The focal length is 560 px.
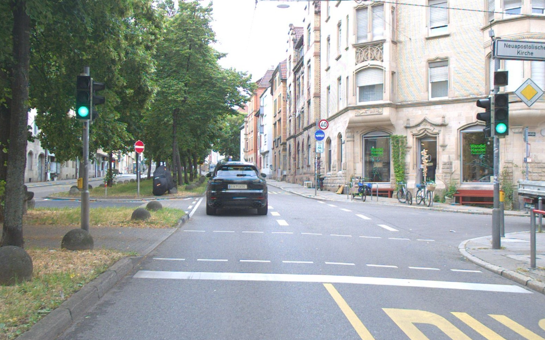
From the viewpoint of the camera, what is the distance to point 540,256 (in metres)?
10.3

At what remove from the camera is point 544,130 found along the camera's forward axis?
28.1 m

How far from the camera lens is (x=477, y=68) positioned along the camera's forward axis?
94.6ft

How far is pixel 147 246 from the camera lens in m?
10.2

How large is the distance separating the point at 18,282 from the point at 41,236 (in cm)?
549

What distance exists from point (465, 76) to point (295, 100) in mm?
28668

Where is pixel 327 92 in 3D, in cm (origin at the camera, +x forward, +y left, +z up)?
(3971, -389, 521)

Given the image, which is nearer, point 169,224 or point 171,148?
point 169,224

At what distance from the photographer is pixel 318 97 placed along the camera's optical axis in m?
45.0

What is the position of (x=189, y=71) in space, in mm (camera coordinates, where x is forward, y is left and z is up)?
(29191, 4366, 4949)

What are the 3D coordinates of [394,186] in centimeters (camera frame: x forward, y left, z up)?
(3190, -690, -91)

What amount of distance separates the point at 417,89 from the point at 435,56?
1.96m

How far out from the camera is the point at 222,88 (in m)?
29.1

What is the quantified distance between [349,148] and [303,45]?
2336 cm

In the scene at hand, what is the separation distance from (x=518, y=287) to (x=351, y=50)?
1026 inches

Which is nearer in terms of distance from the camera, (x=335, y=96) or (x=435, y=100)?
(x=435, y=100)

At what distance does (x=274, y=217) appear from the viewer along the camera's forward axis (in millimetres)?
17188

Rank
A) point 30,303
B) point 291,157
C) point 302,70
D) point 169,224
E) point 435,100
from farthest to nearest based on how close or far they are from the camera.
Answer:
point 291,157, point 302,70, point 435,100, point 169,224, point 30,303

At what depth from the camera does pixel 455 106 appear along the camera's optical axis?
29954mm

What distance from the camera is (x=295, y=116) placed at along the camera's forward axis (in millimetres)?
56731

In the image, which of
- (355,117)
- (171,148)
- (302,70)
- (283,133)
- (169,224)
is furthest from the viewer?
(283,133)

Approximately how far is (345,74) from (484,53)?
8.04 m

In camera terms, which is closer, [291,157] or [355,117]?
[355,117]
